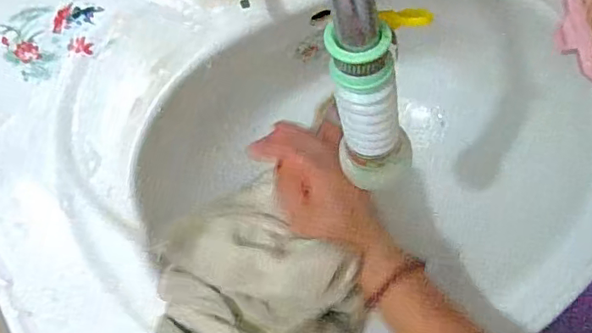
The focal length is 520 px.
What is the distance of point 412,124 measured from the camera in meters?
0.545

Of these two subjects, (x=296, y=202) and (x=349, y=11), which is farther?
(x=296, y=202)

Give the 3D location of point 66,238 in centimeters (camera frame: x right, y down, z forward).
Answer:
(-17.1, 5.6, 43.2)

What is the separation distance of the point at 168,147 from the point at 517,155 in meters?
0.322

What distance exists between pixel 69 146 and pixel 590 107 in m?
0.422

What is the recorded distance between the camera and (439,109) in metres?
0.530

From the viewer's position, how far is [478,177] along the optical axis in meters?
0.508

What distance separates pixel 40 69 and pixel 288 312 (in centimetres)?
25.8

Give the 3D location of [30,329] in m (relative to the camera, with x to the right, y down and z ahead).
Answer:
(-0.194, 0.122, 0.425)

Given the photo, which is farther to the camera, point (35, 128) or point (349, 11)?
point (35, 128)

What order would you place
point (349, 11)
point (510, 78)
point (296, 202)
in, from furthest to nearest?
point (510, 78) → point (296, 202) → point (349, 11)

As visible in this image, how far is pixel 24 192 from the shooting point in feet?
1.399

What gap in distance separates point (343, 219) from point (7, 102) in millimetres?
263

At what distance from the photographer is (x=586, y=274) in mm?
401

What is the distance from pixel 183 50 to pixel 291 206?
14.8 centimetres

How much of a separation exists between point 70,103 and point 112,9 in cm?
7.7

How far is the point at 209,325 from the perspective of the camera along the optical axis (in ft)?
1.121

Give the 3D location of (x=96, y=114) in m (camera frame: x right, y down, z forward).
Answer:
(-0.147, -0.038, 0.429)

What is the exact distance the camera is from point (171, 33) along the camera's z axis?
42.3 cm

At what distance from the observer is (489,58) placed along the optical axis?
19.00 inches

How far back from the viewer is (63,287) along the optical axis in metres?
0.430

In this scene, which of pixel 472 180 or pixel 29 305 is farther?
pixel 472 180

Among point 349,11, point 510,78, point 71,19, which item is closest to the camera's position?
point 349,11
